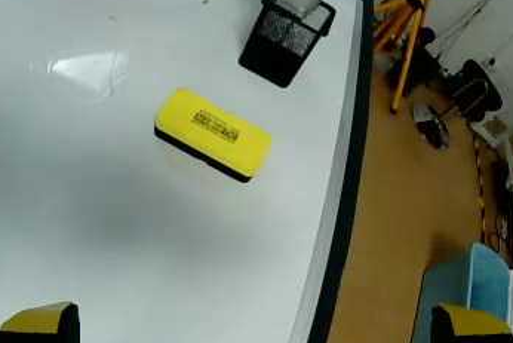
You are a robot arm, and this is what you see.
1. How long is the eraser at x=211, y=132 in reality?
~0.115 meters
